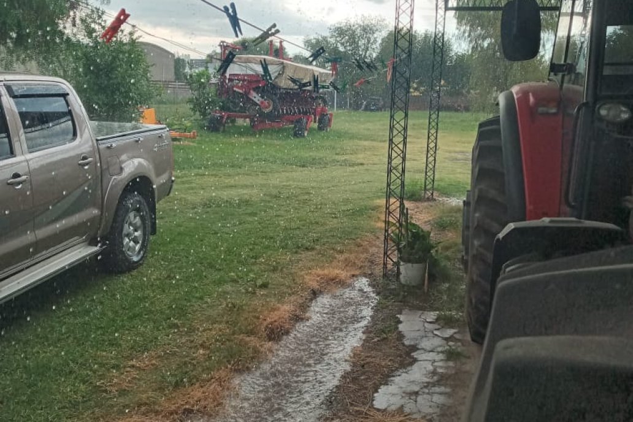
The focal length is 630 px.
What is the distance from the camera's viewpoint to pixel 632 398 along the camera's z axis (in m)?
1.21

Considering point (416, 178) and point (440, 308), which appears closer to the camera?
point (440, 308)

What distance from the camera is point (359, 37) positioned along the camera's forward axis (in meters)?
42.7

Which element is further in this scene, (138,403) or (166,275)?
(166,275)

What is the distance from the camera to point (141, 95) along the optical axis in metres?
16.5

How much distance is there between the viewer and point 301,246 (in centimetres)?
715

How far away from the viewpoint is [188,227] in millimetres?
7953

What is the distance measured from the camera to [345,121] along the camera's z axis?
1198 inches

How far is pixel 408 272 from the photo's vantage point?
5.86 meters

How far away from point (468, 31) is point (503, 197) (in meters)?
18.0

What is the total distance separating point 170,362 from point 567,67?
3.09m

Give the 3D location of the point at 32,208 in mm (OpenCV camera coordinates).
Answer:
(-1993, -15, 4398)

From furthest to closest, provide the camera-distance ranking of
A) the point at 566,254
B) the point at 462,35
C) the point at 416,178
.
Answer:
the point at 462,35 → the point at 416,178 → the point at 566,254

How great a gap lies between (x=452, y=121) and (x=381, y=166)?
1604cm

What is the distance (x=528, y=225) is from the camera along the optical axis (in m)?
2.22

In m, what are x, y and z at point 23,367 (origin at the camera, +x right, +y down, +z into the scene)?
(-1.89, 1.01, 4.05)

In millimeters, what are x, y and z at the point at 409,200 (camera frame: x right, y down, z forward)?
(1578, -172, 10656)

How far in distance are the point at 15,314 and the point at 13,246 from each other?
932 millimetres

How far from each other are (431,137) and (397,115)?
1164 centimetres

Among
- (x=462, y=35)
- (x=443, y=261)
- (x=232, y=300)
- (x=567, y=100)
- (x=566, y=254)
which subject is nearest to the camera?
(x=566, y=254)

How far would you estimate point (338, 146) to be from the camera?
1955 centimetres

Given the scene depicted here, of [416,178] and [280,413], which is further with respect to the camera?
[416,178]

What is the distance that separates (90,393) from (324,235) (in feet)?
14.1
